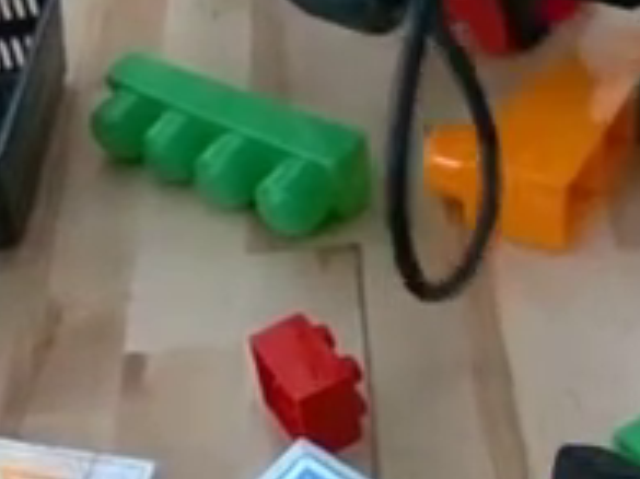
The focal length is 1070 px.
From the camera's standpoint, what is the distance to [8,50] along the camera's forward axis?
0.512 m

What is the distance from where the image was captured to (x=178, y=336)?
378mm

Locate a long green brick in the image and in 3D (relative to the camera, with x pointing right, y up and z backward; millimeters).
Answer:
(228,145), at (-36, 35, -410)

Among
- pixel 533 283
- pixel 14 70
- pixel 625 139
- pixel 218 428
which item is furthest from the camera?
pixel 14 70

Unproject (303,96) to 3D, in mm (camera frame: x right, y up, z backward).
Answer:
(-9, 62, -476)

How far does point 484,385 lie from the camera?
346 millimetres

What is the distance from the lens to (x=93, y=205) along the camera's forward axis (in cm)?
44.1

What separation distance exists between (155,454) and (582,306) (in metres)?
0.149

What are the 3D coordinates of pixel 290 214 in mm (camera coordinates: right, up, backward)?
(-12, 9, -395)

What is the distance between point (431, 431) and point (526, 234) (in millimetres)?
88

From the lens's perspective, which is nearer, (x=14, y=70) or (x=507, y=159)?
(x=507, y=159)

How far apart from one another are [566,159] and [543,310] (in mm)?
52

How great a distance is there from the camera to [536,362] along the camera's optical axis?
351 mm

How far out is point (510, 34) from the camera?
43.8 centimetres

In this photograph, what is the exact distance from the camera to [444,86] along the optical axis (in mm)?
467

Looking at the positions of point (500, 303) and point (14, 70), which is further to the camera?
point (14, 70)

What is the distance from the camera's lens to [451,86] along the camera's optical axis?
1.528ft

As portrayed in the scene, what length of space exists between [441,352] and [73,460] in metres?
0.126
